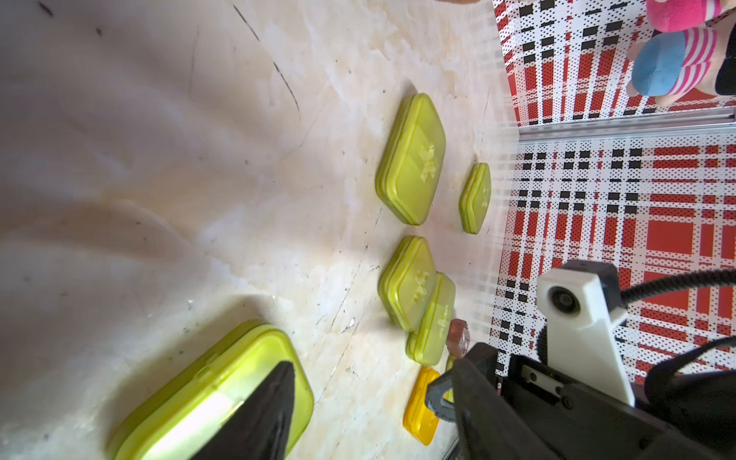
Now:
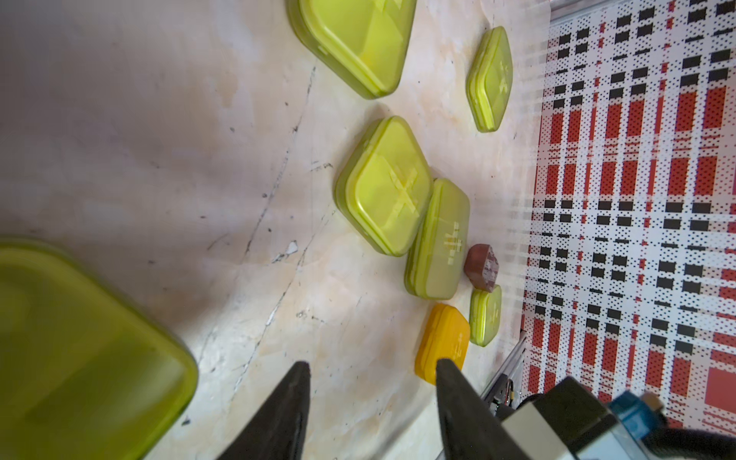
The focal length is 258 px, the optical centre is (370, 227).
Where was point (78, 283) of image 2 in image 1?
[285, 348]
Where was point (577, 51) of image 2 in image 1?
[537, 167]
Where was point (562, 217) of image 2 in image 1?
[520, 297]
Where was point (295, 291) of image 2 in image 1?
[348, 352]
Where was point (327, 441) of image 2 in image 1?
out of view
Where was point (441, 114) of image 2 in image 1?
[442, 223]
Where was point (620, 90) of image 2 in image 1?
[566, 204]
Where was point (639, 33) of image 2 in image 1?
[580, 167]
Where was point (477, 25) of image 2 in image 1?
[470, 160]
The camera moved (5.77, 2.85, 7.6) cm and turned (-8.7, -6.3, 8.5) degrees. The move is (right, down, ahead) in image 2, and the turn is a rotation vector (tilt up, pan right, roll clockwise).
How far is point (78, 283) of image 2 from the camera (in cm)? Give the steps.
Same point in image 1: (285, 348)
Lens distortion: small
Corrected for the turn = (285, 348) rotated by (8.7, 6.3, -8.5) degrees = (334, 309)
Parallax in x = 334 − 78 = 256 px
Pixels from centre = 334 − 370 = -36 px
Depth = (focal length × move right − pixels from centre × move ahead) / parallax = (258 × 5.77 − (-36) × 7.6) / 256 = (1488.66 − (-273.6)) / 256 = 1762.26 / 256 = 6.9 cm
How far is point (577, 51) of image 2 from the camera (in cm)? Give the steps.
Same point in image 1: (537, 167)
Lens distortion: small, but non-square pixels can throw off triangulation
Depth by eye ≈ 59.9 cm
